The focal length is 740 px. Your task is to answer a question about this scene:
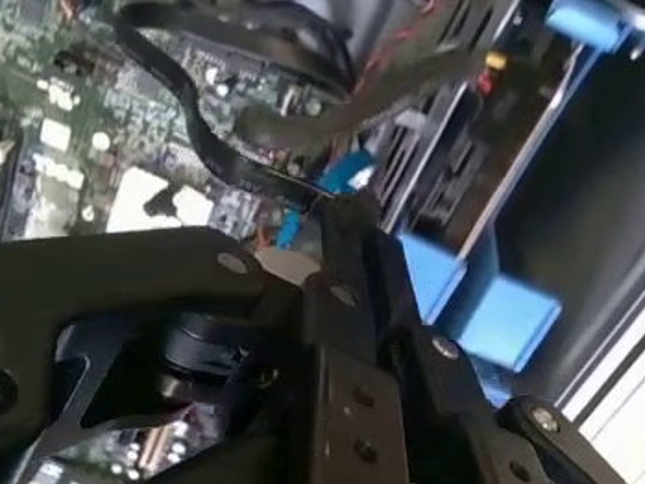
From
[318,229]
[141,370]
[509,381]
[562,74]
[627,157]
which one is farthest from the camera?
[627,157]

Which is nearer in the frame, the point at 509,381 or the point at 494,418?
the point at 494,418

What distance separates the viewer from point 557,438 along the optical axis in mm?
114

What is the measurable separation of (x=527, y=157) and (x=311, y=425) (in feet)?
0.451

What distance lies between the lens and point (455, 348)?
129mm

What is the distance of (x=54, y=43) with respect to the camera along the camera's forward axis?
0.334 metres

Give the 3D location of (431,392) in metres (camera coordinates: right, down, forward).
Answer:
(0.017, 0.024, 0.114)

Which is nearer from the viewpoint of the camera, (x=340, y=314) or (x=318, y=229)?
(x=340, y=314)

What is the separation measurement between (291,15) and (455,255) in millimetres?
150

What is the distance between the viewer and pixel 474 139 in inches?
7.56

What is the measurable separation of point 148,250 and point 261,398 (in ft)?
0.092

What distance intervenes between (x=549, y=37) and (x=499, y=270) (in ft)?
0.210

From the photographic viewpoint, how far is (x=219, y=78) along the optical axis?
32.9 cm

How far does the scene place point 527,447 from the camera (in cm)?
10.2

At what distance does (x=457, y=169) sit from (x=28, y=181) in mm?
249

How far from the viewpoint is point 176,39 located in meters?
0.323

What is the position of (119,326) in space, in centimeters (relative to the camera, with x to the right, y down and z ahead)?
(-2.7, 1.1, 9.7)

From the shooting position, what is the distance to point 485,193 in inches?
7.80

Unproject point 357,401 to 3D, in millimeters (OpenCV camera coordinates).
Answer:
(5, 21, 96)

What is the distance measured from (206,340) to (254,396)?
1.2 cm

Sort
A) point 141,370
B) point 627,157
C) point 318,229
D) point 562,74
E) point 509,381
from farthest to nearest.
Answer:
point 627,157, point 509,381, point 562,74, point 318,229, point 141,370

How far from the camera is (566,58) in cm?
18.1

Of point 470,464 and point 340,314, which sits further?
point 340,314
